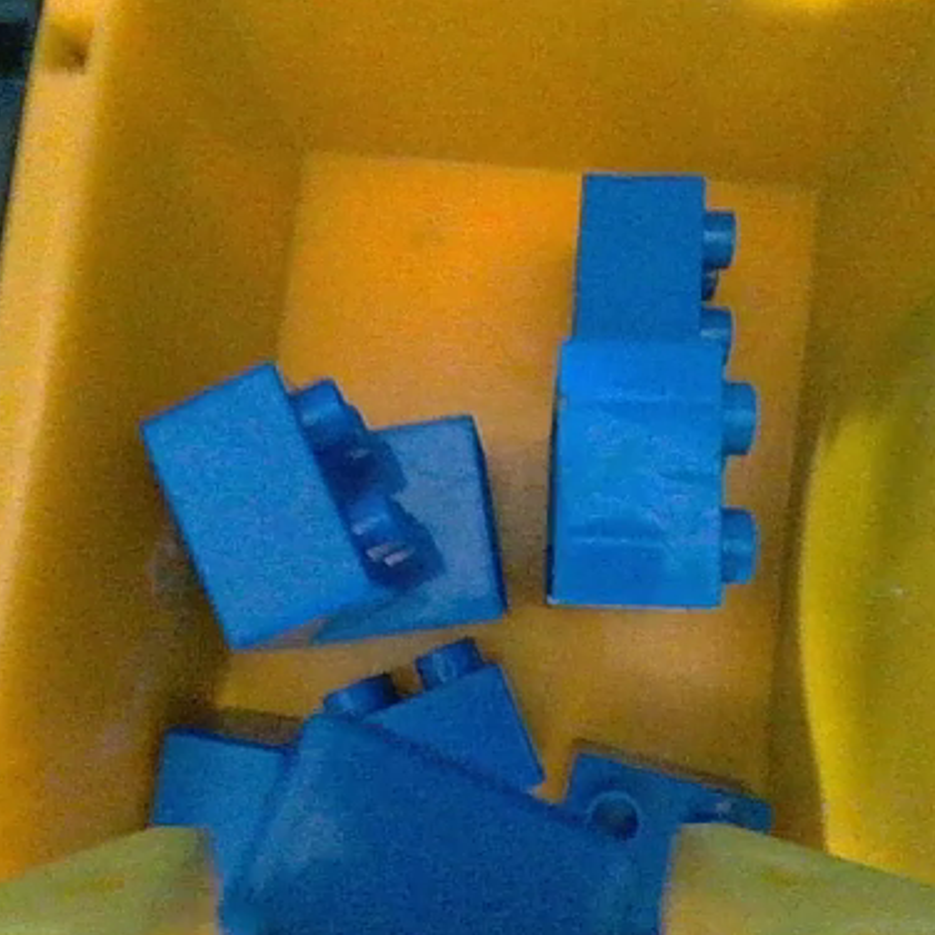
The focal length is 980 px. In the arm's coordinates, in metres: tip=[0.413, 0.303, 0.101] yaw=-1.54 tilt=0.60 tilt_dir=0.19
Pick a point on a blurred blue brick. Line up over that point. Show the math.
Blurred blue brick: at (423, 891)
Where the gripper would land: (440, 876)
Gap right in the image ≈ -0.001 m
Gap up in the image ≈ -0.002 m
Image right, in the arm's axes = (cos(yaw), sin(yaw)) = (cos(-1.54), sin(-1.54)) = (0.031, -1.000)
Image up, in the arm's axes = (-sin(yaw), cos(yaw)) = (1.000, 0.031)
Move = gap right × image right + gap up × image up = -0.001 × (0.031, -1.000) + (-0.002) × (1.000, 0.031) = (-0.002, 0.001) m
Target = tip + move = (0.413, 0.303) + (-0.002, 0.001) = (0.411, 0.304) m
Length of the move = √((-0.002)² + 0.001²) = 0.002 m
Lined up to begin with (within 0.02 m)? 0.002 < 0.02, so yes
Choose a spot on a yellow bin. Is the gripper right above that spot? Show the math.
Yellow bin: at (50, 478)
Where the gripper would land: (440, 876)
Gap right in the image ≈ -0.046 m
Gap up in the image ≈ 0.041 m
Image right, in the arm's axes = (cos(yaw), sin(yaw)) = (cos(-1.54), sin(-1.54)) = (0.031, -1.000)
Image up, in the arm's axes = (-sin(yaw), cos(yaw)) = (1.000, 0.031)
Move = gap right × image right + gap up × image up = -0.046 × (0.031, -1.000) + 0.041 × (1.000, 0.031) = (0.040, 0.047) m
Target = tip + move = (0.413, 0.303) + (0.040, 0.047) = (0.453, 0.350) m
Length of the move = √(0.040² + 0.047²) = 0.062 m
Lined up (within 0.02 m)? 0.062 ≥ 0.02, so no
